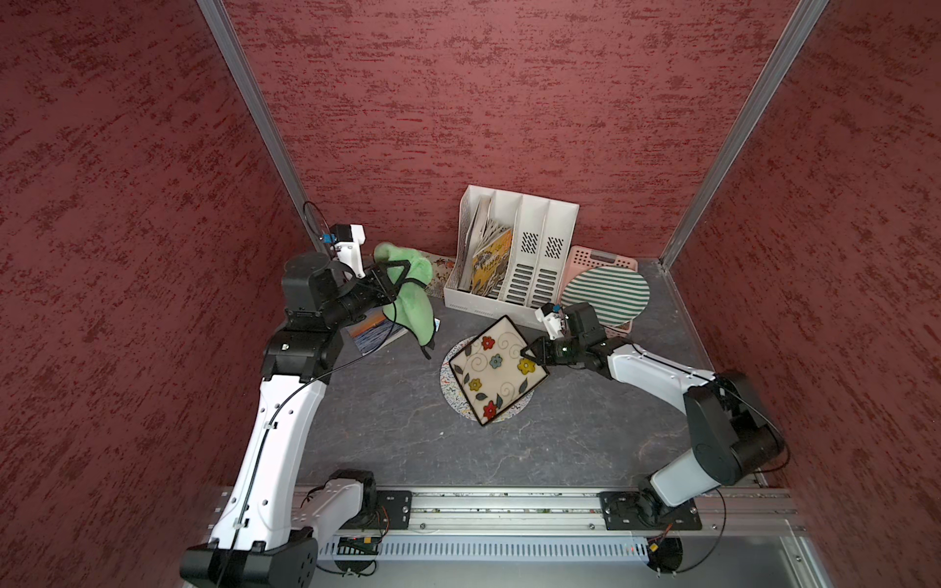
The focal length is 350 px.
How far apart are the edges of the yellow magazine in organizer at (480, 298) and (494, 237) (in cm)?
21.3
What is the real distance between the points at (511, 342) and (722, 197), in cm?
72.3
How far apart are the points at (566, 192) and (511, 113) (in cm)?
29.4
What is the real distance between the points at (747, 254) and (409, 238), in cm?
97.3
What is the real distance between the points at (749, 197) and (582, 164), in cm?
42.4
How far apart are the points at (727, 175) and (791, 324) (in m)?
0.444
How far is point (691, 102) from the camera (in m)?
0.866
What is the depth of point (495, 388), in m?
0.894
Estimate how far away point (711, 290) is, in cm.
104.2
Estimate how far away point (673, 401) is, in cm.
53.3
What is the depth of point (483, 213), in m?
1.001
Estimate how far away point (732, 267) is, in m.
0.957
